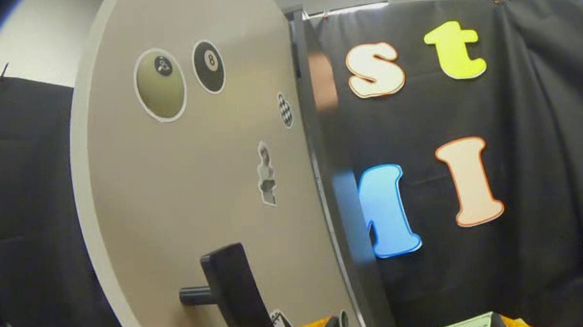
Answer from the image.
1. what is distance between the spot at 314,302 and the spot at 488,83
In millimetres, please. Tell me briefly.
Best guess: 907 millimeters.
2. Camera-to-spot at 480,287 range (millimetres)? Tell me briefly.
Maybe 696 millimeters.
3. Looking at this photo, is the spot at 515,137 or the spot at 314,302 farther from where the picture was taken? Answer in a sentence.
The more distant is the spot at 515,137.
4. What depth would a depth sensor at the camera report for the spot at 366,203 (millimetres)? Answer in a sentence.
I'd estimate 808 millimeters.
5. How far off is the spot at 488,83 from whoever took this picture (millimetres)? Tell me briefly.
Depth: 802 millimeters.
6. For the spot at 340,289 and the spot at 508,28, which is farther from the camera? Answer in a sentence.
The spot at 508,28 is the more distant one.
